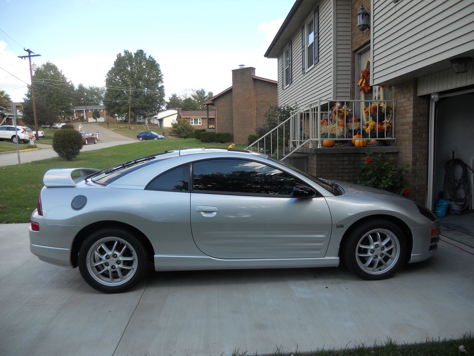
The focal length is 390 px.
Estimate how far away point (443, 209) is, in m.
7.211
